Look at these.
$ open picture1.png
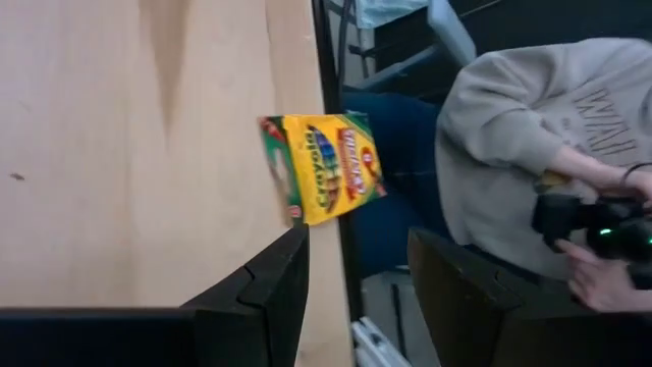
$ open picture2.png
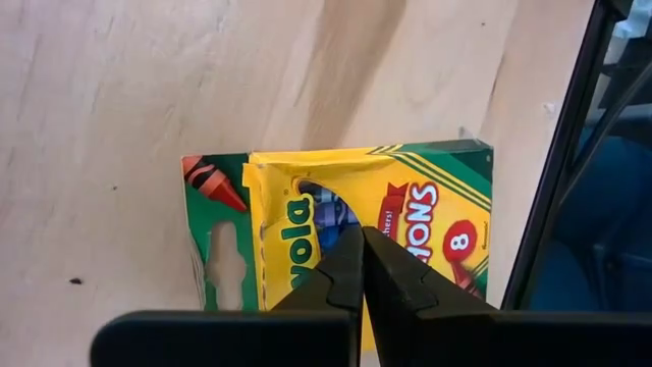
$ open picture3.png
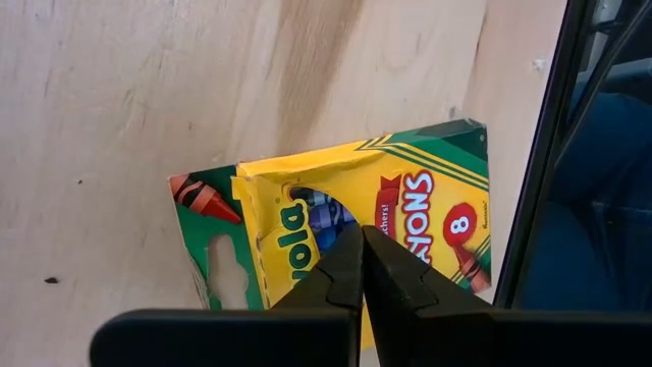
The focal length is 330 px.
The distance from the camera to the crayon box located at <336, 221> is 10.8 cm.
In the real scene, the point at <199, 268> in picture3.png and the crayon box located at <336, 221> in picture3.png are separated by 4.4 cm, point to point.
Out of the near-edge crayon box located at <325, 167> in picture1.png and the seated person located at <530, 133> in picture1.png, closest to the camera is the near-edge crayon box.
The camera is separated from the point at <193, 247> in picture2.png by 9.4 cm.
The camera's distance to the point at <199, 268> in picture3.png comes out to 9.5 cm.
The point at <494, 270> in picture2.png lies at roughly 15.7 cm from the camera.
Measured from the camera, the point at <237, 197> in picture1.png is 17.6 cm away.
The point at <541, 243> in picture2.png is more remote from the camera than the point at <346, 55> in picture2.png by 6.2 cm.
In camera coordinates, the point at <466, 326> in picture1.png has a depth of 6.9 cm.
